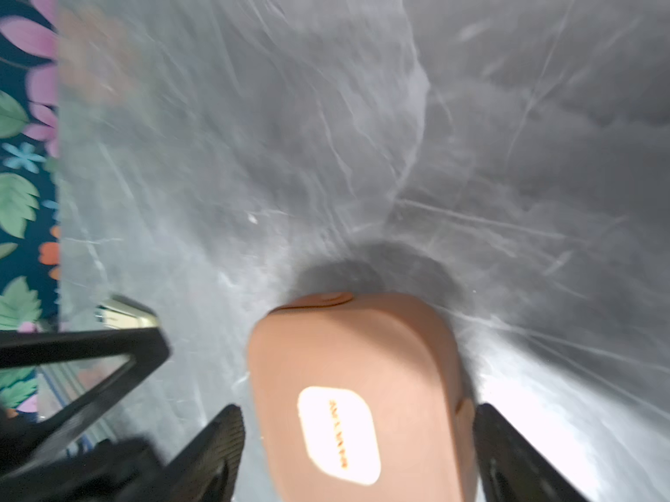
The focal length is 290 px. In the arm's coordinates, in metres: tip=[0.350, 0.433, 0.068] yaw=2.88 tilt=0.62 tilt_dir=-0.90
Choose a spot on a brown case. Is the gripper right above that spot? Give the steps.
Brown case: at (362, 407)
Going straight down, the gripper lands at: (374, 389)
Offset right in the image ≈ -0.006 m
Offset up in the image ≈ -0.010 m
Image right, in the arm's axes = (cos(yaw), sin(yaw)) = (cos(2.88), sin(2.88)) = (-0.966, 0.259)
Image up, in the arm's axes = (-sin(yaw), cos(yaw)) = (-0.259, -0.966)
Move = offset right × image right + offset up × image up = -0.006 × (-0.966, 0.259) + (-0.010) × (-0.259, -0.966) = (0.008, 0.008) m
New position = tip + move = (0.350, 0.433) + (0.008, 0.008) = (0.358, 0.441) m
Distance to move = √(0.008² + 0.008²) = 0.011 m
Lined up (within 0.02 m)? 0.011 < 0.02, so yes
